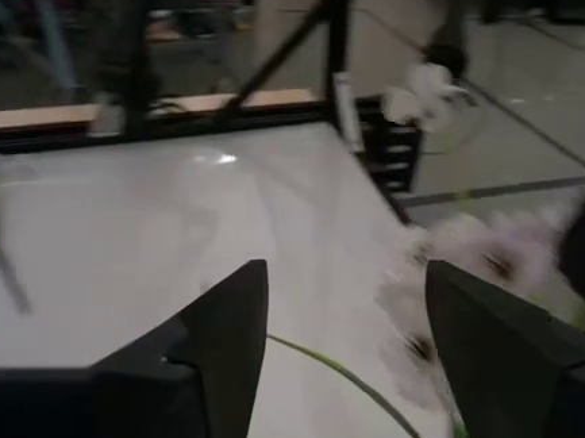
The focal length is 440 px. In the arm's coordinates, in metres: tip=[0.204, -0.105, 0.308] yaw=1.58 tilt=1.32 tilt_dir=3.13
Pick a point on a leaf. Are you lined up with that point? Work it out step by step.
Leaf: at (312, 353)
Spot straight below the gripper: below the image
Offset right in the image ≈ 0.016 m
Offset up in the image ≈ 0.214 m
Image right, in the arm's axes = (cos(yaw), sin(yaw)) = (cos(1.58), sin(1.58)) = (-0.009, 1.000)
Image up, in the arm's axes = (-sin(yaw), cos(yaw)) = (-1.000, -0.009)
Move = offset right · image right + offset up · image up = 0.016 · (-0.009, 1.000) + 0.214 · (-1.000, -0.009) = (-0.214, 0.014) m
New position = tip + move = (0.204, -0.105) + (-0.214, 0.014) = (-0.010, -0.091) m
Length of the move = √((-0.214)² + 0.014²) = 0.214 m
Lined up (within 0.02 m)? 0.214 ≥ 0.02, so no
